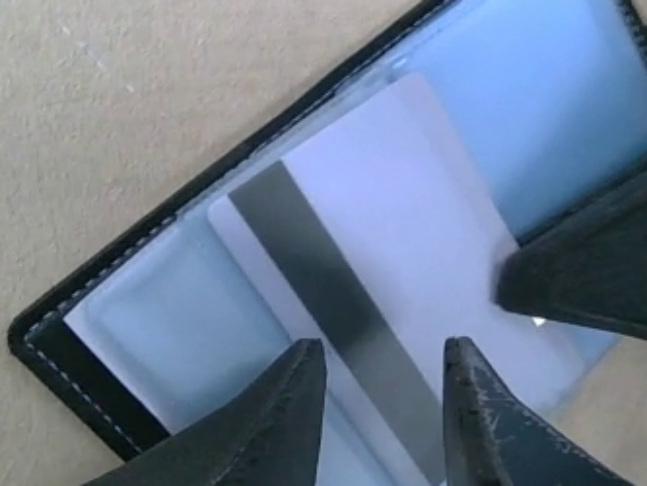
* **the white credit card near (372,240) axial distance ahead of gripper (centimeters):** 2.9
